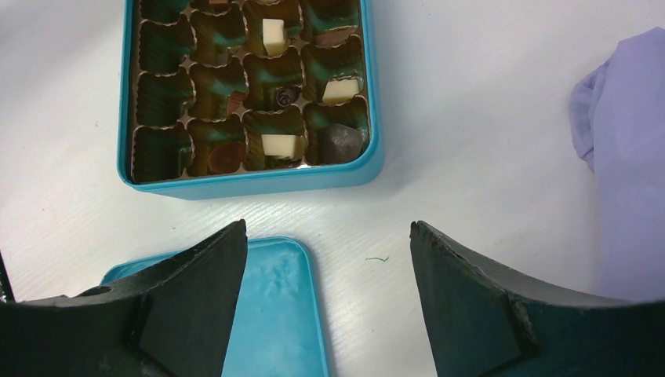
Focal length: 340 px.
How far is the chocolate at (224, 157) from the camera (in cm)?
24.6
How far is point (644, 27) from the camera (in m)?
0.231
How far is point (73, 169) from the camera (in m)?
0.318
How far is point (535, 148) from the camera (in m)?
0.234
